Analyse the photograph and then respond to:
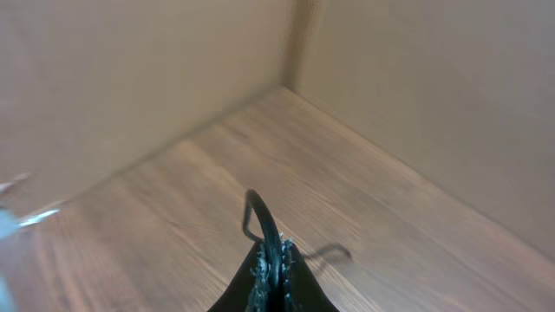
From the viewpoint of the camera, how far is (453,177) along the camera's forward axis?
2.272 ft

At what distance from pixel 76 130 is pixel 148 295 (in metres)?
0.32

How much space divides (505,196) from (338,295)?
0.45 metres

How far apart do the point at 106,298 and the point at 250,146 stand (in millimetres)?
437

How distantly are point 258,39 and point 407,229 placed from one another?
59.2 cm

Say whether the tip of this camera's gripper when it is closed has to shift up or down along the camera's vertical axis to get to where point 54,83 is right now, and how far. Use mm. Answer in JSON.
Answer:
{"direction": "up", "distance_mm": 147}

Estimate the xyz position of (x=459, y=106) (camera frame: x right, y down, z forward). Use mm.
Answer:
(396, -110, 612)

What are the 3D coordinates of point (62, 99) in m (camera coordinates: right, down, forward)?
(-0.354, -0.094, 0.455)

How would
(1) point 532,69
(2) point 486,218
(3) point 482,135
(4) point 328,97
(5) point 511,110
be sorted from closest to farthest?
(1) point 532,69 < (5) point 511,110 < (3) point 482,135 < (2) point 486,218 < (4) point 328,97

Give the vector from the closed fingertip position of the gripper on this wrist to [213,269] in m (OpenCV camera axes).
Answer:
(-0.119, 0.176, 0.428)

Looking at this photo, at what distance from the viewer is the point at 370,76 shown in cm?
72.4

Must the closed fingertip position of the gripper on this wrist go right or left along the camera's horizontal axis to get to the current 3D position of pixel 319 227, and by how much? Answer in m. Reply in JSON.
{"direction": "right", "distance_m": 0.089}

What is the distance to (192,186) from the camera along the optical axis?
2.083 ft

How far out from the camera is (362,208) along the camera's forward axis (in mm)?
654

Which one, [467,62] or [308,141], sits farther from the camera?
[308,141]

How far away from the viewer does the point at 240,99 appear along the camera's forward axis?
32.61 inches

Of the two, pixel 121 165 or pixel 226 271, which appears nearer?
pixel 226 271

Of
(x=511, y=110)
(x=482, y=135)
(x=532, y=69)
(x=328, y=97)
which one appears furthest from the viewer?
(x=328, y=97)

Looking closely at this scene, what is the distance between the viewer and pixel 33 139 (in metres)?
0.46

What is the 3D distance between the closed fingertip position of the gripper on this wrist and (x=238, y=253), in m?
0.48

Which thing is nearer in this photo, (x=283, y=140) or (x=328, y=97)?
(x=283, y=140)

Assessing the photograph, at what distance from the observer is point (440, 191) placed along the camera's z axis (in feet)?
2.36

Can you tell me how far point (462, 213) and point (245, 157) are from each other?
1.799ft

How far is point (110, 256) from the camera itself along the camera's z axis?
515 millimetres

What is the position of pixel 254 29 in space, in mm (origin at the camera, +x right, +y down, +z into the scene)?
(-60, -319, 707)

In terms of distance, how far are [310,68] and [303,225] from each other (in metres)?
0.48

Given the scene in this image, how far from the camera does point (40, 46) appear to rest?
39.5 centimetres
